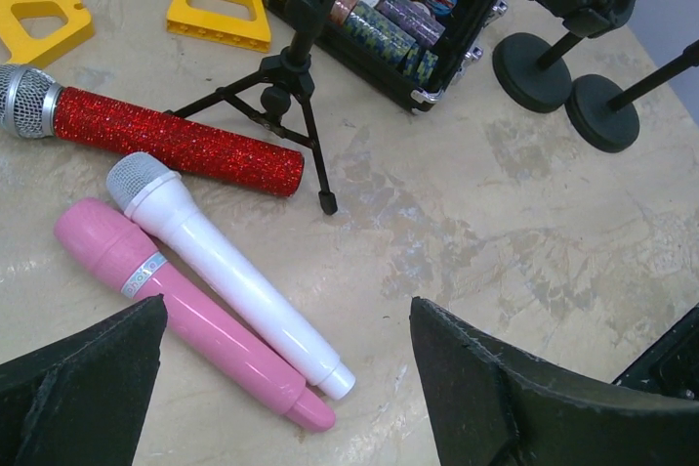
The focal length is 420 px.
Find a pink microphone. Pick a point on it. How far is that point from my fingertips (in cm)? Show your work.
Where the fingertips would meet: pixel (287, 307), depth ≈ 14.8 cm
Pink microphone: pixel (103, 239), depth ≈ 27.1 cm
Ahead = object depth - fingertip depth = 27.1 - 14.8 = 12.3 cm
Right of the fingertips ≈ -12.6 cm
Down from the fingertips ≈ -2.3 cm
Total distance = √(ahead² + right² + down²) = √(12.3² + (-12.6)² + (-2.3)²) = 17.8 cm
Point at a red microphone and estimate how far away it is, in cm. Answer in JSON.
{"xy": [40, 109], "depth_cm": 28.5}
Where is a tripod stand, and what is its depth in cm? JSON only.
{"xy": [281, 72], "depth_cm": 29.4}
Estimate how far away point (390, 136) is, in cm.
42.6
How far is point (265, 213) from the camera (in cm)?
35.7
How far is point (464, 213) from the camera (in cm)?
42.4
